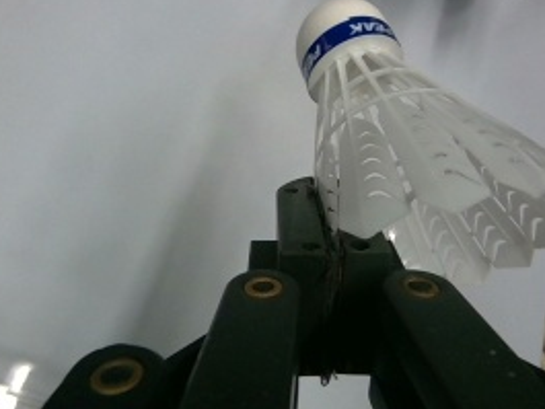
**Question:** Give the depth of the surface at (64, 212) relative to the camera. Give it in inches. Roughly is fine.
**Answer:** About 9 inches.

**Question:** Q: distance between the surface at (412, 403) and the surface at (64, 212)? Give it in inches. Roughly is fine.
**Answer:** About 8 inches.

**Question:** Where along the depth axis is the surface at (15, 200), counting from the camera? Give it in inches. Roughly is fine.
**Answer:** About 9 inches.

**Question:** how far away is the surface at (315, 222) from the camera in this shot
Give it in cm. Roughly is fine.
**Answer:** About 9 centimetres.

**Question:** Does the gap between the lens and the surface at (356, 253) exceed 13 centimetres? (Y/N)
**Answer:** N.

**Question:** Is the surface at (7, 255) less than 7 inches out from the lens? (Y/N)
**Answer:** N.

